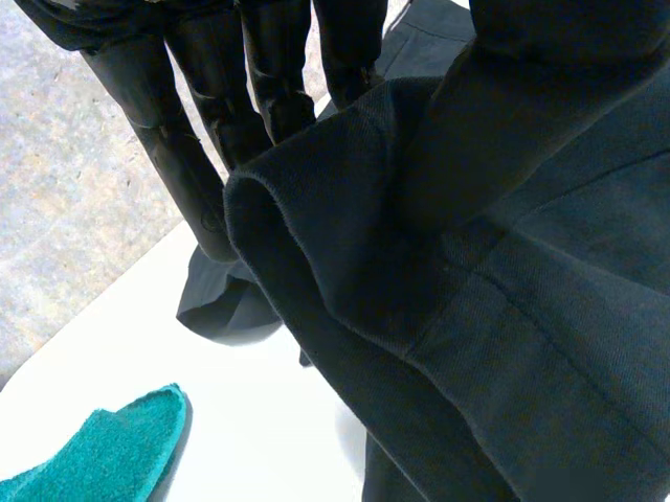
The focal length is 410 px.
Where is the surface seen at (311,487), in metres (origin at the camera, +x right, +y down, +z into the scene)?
(-0.013, 0.128, 0.224)

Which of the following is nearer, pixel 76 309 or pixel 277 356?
pixel 277 356

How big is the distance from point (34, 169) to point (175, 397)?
0.468 meters

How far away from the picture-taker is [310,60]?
71.4cm

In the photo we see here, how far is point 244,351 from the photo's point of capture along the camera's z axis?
330mm

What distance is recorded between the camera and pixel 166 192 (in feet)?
2.182

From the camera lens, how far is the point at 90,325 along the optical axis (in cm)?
58.2

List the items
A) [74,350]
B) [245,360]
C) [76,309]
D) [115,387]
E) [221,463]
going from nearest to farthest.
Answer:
[221,463] → [245,360] → [115,387] → [74,350] → [76,309]

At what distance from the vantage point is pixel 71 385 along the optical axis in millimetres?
472

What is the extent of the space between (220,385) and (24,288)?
1.575 feet

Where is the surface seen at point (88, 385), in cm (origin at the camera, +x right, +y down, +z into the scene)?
(-27.1, 14.4, 44.7)

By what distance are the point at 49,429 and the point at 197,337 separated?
7.84 inches

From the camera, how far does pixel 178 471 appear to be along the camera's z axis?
0.272 m

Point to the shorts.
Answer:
[565, 345]

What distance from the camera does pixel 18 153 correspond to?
55.9cm

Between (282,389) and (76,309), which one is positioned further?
(76,309)

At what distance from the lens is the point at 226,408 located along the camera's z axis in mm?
293
